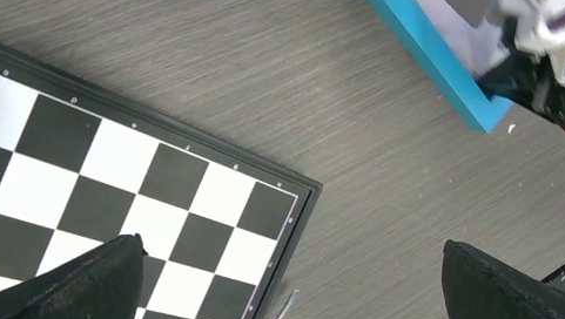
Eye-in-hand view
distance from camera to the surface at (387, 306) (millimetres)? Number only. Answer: 454
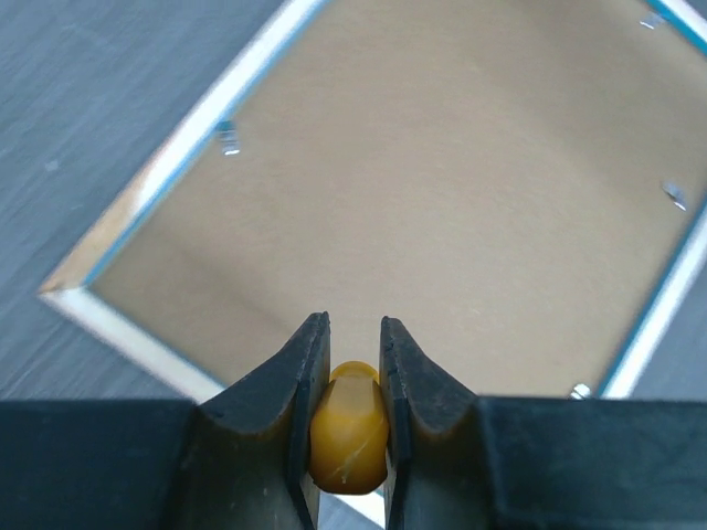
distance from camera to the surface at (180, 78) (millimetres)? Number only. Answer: 301
